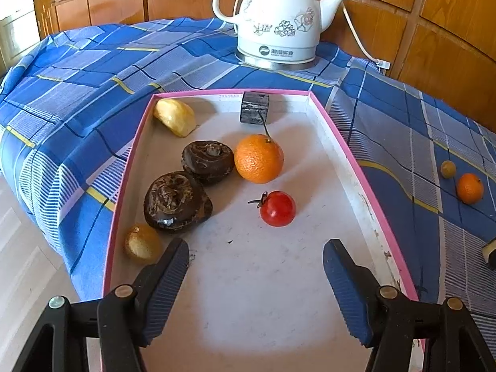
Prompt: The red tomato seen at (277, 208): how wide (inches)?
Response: It measures about 1.0 in.

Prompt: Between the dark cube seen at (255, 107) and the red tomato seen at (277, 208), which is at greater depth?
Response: That's the dark cube.

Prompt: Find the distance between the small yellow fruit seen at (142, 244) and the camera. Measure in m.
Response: Approximately 0.142 m.

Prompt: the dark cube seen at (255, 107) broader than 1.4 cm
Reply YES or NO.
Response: YES.

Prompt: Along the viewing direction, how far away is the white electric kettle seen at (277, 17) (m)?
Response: Estimated at 0.328 m.

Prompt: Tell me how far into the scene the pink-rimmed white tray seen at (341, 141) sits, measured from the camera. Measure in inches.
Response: 8.7 in, roughly.

